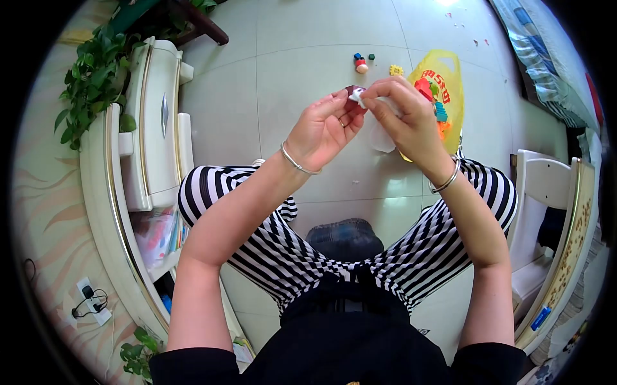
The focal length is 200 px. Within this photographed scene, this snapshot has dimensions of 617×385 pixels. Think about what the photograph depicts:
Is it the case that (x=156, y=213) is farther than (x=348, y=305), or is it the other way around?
(x=156, y=213)

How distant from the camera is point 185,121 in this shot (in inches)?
22.83

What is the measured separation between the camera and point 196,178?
276 millimetres

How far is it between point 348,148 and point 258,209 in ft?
1.56

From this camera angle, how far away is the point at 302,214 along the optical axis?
2.339 feet

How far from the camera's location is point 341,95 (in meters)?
0.23

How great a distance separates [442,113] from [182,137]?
0.91 meters

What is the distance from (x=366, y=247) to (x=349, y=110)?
1.242 ft

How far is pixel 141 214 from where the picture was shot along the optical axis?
0.54 metres

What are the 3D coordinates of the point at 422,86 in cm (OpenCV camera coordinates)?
(31.2, -32.1, 44.2)

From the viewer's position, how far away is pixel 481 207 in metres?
0.19

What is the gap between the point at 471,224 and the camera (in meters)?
0.20

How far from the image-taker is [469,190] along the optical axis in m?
0.20

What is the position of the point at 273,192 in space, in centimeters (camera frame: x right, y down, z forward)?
(-5.3, -0.6, 25.2)

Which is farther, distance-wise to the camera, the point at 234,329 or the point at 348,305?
the point at 234,329

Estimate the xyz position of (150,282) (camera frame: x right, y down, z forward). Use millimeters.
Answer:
(-471, 245, 377)

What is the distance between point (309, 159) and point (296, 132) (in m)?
0.04

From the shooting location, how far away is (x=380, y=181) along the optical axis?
710mm

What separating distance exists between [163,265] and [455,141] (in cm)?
86.8

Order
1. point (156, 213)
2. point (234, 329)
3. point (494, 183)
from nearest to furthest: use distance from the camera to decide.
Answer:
point (494, 183) < point (156, 213) < point (234, 329)

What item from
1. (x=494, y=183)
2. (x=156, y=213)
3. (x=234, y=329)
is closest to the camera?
(x=494, y=183)

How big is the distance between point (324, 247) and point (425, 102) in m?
0.46
